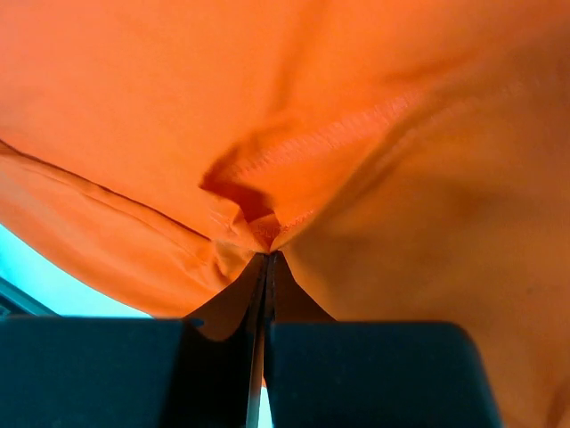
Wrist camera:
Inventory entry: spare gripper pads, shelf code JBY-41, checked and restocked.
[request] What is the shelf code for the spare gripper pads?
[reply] Shelf code JBY-41
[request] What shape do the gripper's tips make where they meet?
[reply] The tips taper together into a point, like a triangle.
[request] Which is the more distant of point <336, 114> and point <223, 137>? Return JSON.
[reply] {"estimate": "point <223, 137>"}
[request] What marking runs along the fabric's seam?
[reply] A line of small stitches runs along the seam.
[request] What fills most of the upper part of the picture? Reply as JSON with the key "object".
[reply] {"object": "cloth"}
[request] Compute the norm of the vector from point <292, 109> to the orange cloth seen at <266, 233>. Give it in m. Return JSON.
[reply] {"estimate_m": 0.063}
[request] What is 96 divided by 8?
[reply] 96 divided by 8 is 12.
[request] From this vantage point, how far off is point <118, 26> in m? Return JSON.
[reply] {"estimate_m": 0.170}
